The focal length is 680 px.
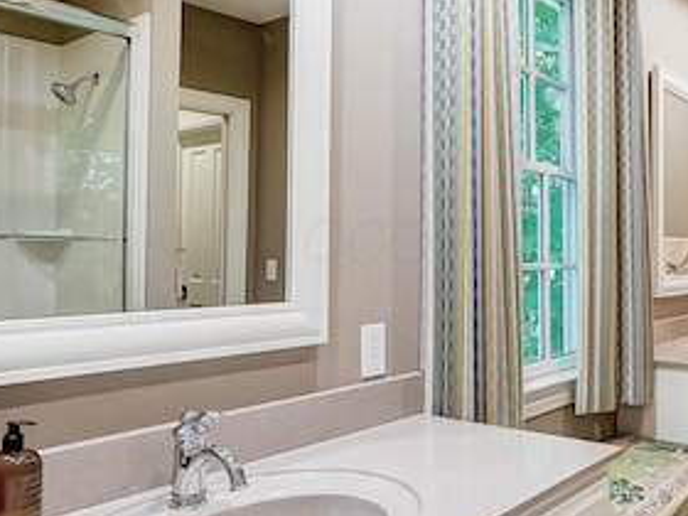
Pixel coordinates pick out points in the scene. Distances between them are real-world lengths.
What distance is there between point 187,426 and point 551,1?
213 centimetres

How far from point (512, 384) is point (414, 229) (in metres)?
0.53

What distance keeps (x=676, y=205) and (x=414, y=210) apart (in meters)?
2.05

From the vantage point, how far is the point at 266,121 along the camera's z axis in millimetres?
1506

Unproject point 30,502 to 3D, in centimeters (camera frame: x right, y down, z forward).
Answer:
(-42, 34, 105)

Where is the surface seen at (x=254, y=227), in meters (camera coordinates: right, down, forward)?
(-0.17, -0.07, 1.48)

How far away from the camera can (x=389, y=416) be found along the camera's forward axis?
168cm

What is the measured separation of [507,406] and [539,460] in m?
0.54

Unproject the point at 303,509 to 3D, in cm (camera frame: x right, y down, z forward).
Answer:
(-6, 44, 124)

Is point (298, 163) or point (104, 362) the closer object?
point (104, 362)

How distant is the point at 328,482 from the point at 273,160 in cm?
68

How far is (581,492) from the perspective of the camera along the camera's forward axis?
129cm

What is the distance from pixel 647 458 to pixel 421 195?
4.61 ft

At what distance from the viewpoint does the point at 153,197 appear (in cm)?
136

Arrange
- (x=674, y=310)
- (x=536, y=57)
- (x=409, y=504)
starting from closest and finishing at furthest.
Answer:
1. (x=409, y=504)
2. (x=536, y=57)
3. (x=674, y=310)

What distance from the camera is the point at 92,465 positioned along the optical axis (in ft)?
3.95

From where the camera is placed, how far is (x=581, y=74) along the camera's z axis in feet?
7.96

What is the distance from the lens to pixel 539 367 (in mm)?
2363

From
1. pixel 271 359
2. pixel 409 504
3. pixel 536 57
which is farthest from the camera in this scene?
pixel 536 57

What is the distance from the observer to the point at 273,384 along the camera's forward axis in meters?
1.50

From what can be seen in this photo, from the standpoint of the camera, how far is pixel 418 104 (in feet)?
5.87

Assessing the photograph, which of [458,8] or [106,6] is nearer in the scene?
[106,6]

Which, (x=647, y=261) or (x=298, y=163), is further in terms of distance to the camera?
(x=647, y=261)
